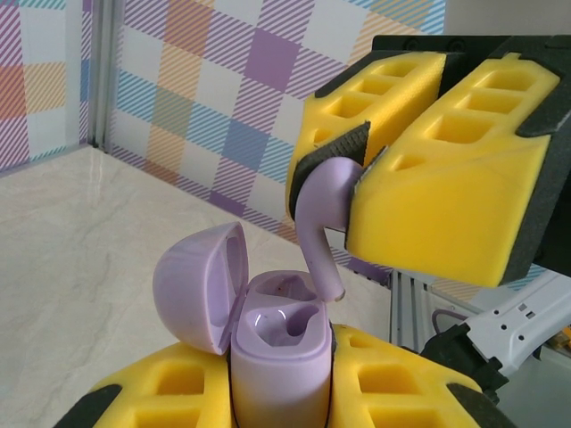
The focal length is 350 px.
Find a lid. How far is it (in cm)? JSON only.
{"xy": [201, 274], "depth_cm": 6.4}
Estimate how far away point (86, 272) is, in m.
0.489
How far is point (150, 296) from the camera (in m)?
0.494
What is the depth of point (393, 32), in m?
0.570
